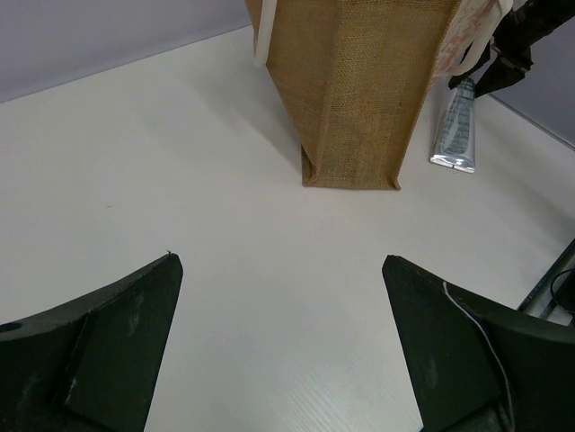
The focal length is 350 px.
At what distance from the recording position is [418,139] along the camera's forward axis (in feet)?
1.94

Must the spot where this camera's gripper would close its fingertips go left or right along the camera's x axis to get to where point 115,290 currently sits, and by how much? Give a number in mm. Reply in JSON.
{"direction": "left", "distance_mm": 48}

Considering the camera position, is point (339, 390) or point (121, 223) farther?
point (121, 223)

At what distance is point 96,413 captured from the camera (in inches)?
3.27

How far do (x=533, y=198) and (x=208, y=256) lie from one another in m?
0.50

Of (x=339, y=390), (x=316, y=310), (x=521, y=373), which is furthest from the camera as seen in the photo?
(x=316, y=310)

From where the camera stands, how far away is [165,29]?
0.65 m

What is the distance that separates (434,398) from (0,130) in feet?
2.07

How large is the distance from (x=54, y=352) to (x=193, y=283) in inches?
13.64

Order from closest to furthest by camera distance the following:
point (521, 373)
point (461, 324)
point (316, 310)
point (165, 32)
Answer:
1. point (521, 373)
2. point (461, 324)
3. point (316, 310)
4. point (165, 32)

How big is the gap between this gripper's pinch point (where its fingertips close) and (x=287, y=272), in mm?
281

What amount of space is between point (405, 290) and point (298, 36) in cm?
36.5

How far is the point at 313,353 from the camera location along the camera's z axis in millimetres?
377

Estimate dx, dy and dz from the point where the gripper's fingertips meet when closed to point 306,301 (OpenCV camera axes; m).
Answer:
(0.023, 0.076, 0.260)

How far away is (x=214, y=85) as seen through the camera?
60.9 cm

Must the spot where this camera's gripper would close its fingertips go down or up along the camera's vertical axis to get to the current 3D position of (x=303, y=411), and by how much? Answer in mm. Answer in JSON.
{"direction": "down", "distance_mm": 171}

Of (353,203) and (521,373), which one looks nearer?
(521,373)

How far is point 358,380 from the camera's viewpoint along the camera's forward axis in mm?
367

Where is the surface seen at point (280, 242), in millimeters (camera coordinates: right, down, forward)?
(-10, 30, 449)

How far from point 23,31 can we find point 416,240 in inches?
25.24

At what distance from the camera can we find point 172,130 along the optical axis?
537 mm

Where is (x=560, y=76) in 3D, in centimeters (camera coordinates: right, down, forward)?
(50.8, -26.8, 64.9)

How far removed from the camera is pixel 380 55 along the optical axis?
1.267ft

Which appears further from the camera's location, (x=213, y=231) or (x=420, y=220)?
(x=420, y=220)

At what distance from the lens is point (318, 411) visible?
0.35 metres

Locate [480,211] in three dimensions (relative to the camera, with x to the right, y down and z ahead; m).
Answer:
(0.285, -0.011, 0.518)

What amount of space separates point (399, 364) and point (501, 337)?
1.137 ft
